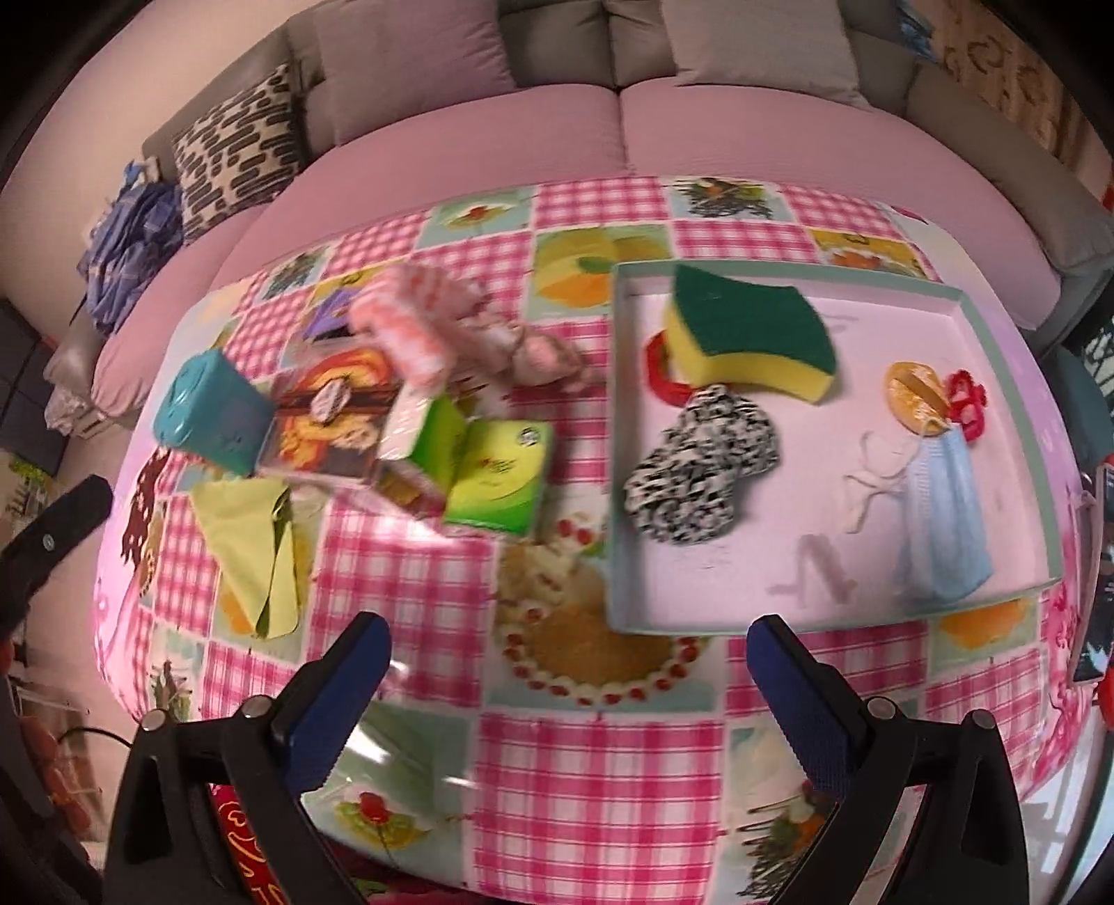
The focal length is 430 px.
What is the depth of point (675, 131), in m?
0.437
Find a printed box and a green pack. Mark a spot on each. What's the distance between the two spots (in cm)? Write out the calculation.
Printed box: pixel (328, 425), depth ≈ 21.0 cm
Green pack: pixel (498, 481), depth ≈ 22.1 cm
Gap across the image ≈ 10.2 cm
Depth gap = 22.1 - 21.0 = 1.1 cm
Straight-line distance = √(gap across the image² + depth gap²) = √(10.2² + 1.1²) = 10.3 cm
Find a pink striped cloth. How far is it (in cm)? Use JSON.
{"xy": [418, 328], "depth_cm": 17.0}
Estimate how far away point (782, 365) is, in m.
0.203
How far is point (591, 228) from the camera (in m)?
0.323
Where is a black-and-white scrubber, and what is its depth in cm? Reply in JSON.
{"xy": [697, 474], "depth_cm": 18.7}
